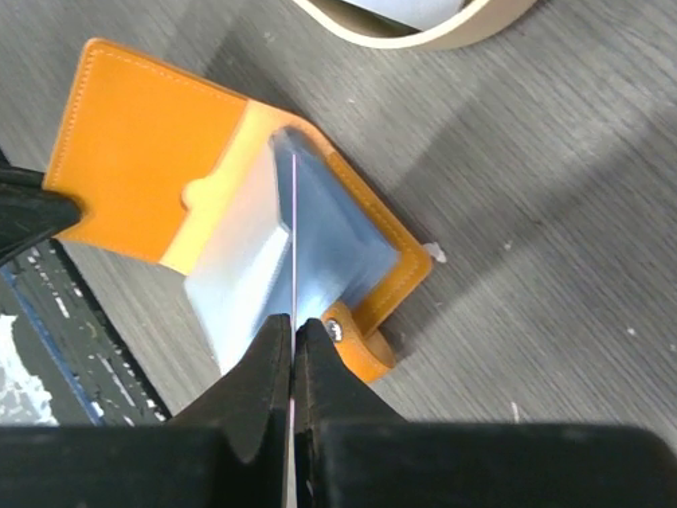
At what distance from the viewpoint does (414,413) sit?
23.3 centimetres

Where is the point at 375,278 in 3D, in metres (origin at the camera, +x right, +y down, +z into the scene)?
(0.013, 0.009, 0.207)

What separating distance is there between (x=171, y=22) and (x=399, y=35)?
13.3cm

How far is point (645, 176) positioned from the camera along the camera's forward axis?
0.171m

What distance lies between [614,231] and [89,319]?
11.56 inches

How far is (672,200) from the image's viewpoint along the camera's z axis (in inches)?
6.62

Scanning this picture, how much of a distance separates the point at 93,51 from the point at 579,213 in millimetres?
166

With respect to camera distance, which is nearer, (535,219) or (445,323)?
(535,219)

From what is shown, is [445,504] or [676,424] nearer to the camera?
[445,504]

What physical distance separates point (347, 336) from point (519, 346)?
0.193 feet

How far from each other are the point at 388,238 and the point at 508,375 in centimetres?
6.4

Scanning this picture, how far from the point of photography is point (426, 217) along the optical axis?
0.690 ft

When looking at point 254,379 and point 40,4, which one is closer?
point 254,379

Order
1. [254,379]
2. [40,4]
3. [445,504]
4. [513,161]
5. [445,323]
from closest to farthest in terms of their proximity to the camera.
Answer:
[445,504], [254,379], [513,161], [445,323], [40,4]

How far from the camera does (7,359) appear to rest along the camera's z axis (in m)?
0.413

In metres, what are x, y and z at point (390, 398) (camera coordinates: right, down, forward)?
(0.021, 0.059, 0.238)

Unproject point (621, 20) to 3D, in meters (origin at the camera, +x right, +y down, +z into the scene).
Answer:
(0.078, -0.064, 0.165)

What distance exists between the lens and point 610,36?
0.167 m

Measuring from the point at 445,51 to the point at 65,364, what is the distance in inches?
12.34

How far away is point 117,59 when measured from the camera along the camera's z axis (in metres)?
0.194

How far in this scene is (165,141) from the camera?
0.726 feet

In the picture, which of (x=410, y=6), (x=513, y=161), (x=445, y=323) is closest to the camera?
(x=410, y=6)

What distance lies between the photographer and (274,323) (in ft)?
0.439
